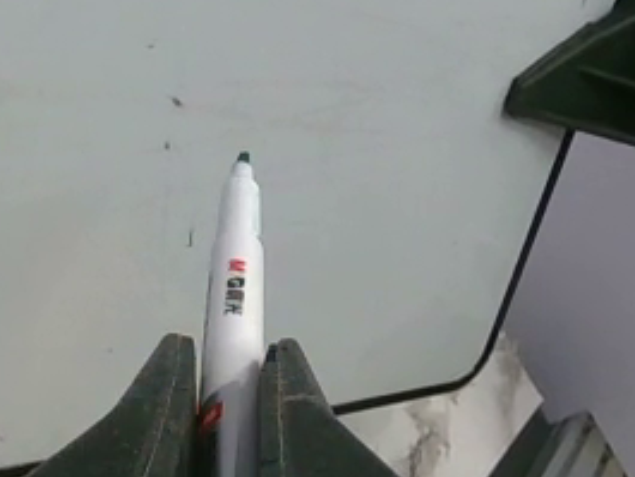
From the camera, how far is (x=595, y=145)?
77.4 cm

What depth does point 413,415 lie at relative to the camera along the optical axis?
0.577m

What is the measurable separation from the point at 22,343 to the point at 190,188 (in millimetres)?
70

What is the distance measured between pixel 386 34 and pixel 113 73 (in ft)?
0.343

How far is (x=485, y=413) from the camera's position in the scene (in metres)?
0.668

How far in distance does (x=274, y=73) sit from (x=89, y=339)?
0.103m

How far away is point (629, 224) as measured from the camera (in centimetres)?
77.3

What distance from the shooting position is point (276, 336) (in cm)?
35.1

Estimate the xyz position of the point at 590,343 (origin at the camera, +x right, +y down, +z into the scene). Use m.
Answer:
(0.230, 0.089, 0.804)

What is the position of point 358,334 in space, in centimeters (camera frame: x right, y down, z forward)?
(1.6, 3.9, 38.1)

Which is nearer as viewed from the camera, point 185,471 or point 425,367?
point 185,471

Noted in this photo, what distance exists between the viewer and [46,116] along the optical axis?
0.833 ft

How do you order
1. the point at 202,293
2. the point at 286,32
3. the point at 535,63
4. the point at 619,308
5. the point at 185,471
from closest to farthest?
1. the point at 185,471
2. the point at 286,32
3. the point at 202,293
4. the point at 535,63
5. the point at 619,308

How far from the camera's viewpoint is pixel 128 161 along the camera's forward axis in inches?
10.90

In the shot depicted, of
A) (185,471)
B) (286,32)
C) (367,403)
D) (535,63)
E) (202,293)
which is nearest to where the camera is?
(185,471)

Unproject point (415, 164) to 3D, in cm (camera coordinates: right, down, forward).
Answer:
(3.7, -2.8, 36.1)

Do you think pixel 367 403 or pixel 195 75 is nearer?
pixel 195 75

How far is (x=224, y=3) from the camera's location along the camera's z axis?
27.5 centimetres

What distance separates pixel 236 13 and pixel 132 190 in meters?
0.061

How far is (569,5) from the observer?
1.246 ft

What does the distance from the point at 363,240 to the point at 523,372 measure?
45.0 cm

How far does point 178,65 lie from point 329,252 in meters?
0.105
